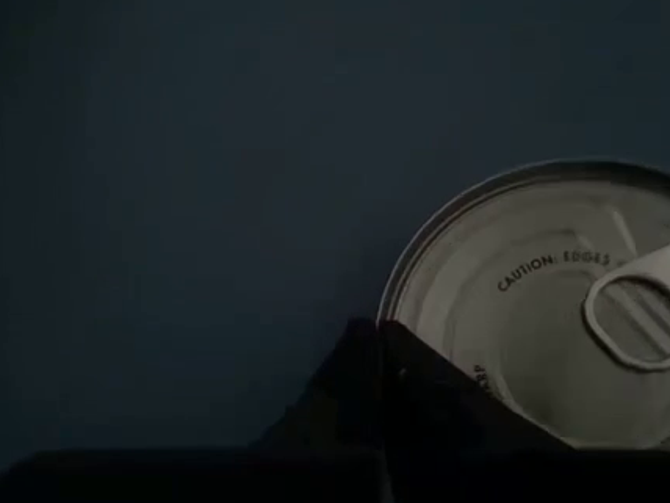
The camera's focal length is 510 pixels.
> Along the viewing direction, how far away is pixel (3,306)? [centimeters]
11.5 cm.
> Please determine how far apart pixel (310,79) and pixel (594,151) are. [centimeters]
10.3 cm.
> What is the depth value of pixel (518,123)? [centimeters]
17.6 cm.
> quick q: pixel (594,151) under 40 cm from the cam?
Yes.
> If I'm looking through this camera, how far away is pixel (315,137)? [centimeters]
15.4 cm.
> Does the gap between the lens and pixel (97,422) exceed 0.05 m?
Yes.
